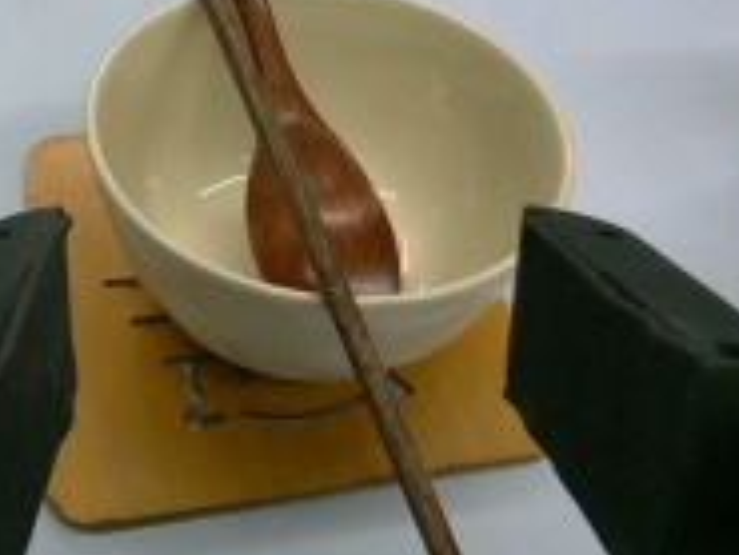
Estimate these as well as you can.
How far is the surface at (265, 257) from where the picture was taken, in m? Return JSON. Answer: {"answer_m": 0.232}
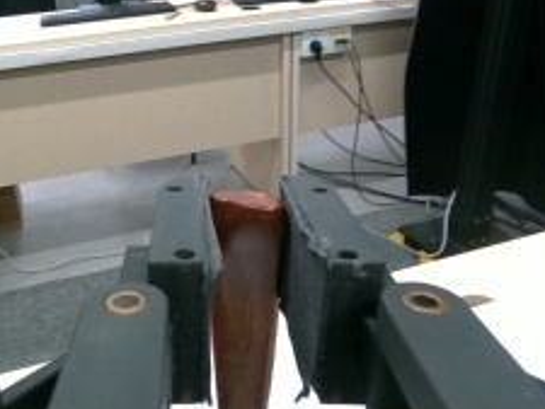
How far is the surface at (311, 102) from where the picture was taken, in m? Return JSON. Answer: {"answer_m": 1.788}
